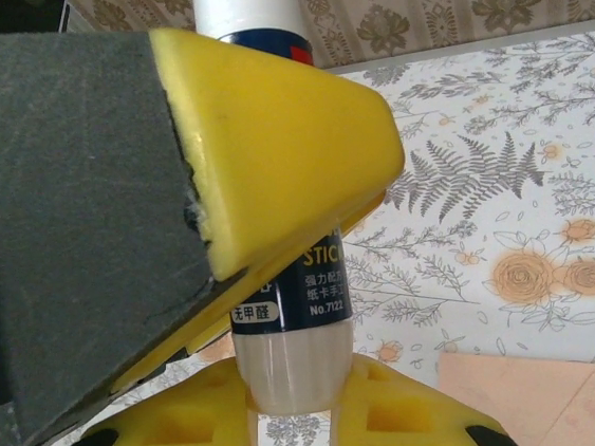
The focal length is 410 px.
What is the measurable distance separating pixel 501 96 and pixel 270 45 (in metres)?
0.413

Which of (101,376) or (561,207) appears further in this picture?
(561,207)

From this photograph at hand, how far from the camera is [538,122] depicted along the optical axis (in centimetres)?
38.7

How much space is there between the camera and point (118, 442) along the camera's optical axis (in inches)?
2.34

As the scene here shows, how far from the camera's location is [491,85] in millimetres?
434

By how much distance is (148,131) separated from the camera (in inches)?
2.04

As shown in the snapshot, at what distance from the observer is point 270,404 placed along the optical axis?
0.074 meters

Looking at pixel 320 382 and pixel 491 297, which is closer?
pixel 320 382

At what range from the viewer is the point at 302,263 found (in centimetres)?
7.3

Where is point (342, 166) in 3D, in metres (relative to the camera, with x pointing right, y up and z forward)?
(0.007, 0.008, 0.061)

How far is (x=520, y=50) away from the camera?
44.2 cm

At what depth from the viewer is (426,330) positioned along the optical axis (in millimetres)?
334

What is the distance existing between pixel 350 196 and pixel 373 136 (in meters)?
0.012

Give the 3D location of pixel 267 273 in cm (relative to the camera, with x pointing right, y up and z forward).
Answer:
(-0.4, -0.8, 6.2)

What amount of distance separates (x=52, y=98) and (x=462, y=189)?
38.0 centimetres

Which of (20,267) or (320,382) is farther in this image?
(320,382)

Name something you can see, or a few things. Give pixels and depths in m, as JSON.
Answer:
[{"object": "envelope", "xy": [536, 406], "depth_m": 0.273}]

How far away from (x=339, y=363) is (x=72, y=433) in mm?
492
